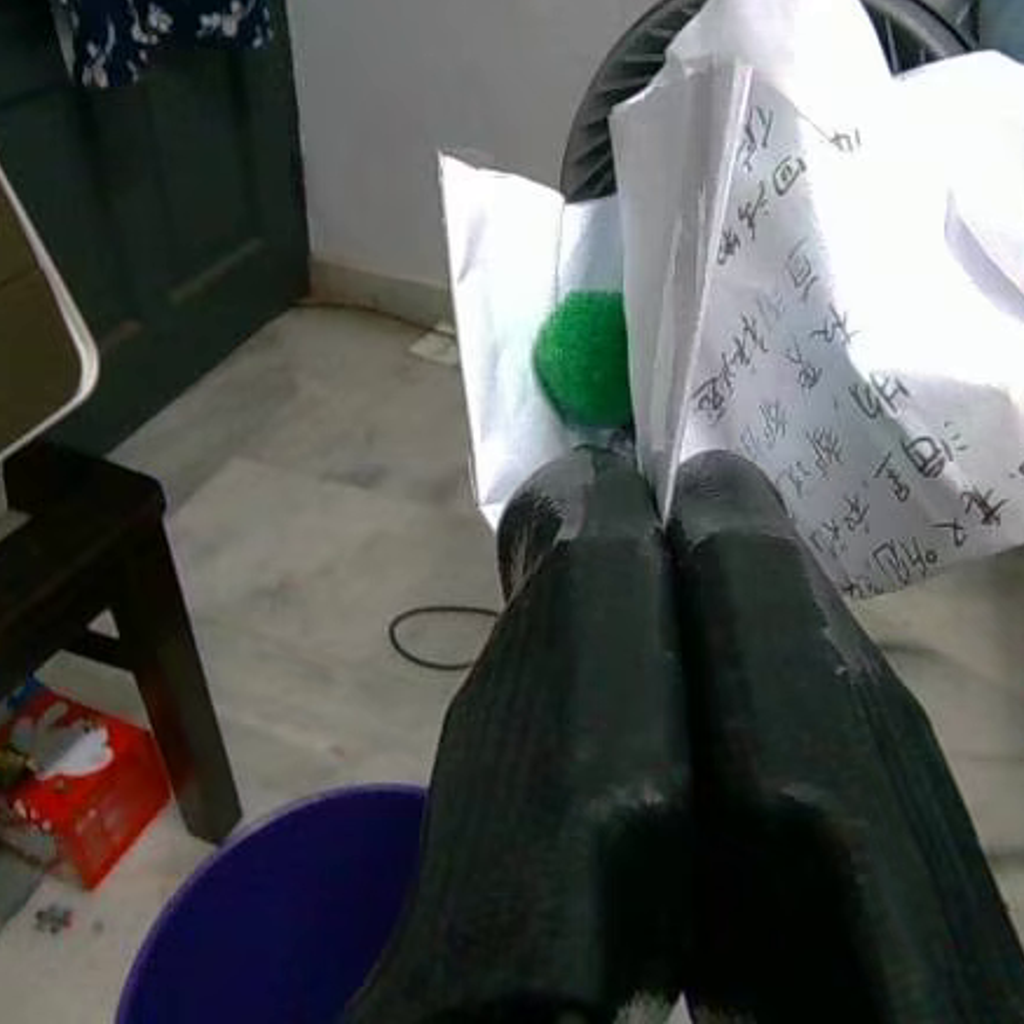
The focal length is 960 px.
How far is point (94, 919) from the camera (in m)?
0.897
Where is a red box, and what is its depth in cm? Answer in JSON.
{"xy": [66, 783], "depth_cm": 87.7}
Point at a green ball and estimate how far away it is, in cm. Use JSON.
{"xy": [582, 338], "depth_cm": 11.8}
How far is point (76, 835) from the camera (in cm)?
87.6
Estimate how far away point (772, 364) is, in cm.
11.4
